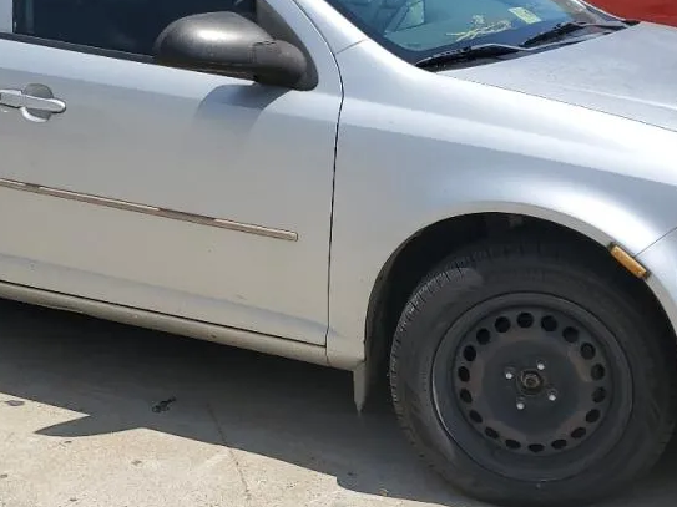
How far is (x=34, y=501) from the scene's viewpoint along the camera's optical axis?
350 cm

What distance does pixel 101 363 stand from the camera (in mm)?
4477

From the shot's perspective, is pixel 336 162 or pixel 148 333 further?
pixel 148 333

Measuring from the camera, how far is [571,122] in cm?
323

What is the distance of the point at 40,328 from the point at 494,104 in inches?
87.5

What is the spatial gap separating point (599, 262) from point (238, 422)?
1.32m

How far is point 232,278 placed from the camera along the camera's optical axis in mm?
3675

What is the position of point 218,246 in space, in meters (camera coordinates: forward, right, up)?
(3.66, -0.34, 0.02)

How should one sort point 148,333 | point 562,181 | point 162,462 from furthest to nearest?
point 148,333
point 162,462
point 562,181

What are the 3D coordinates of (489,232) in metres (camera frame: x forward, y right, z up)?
(3.42, 0.40, 0.06)

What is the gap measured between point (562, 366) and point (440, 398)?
0.35 metres

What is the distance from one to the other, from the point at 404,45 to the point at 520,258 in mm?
710

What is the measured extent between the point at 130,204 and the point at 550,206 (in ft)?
4.18

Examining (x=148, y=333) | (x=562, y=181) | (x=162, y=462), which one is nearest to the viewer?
(x=562, y=181)

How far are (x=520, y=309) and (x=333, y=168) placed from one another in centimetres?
61

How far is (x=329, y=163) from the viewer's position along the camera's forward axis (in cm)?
344

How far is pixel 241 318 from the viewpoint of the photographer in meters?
3.71

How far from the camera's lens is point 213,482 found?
3619 mm

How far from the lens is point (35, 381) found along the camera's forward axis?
4309 millimetres

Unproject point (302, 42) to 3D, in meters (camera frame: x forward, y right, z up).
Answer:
(3.52, -0.10, 0.58)

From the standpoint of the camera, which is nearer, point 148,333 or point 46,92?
point 46,92

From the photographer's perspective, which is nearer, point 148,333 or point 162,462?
point 162,462

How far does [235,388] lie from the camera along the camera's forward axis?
14.1 feet
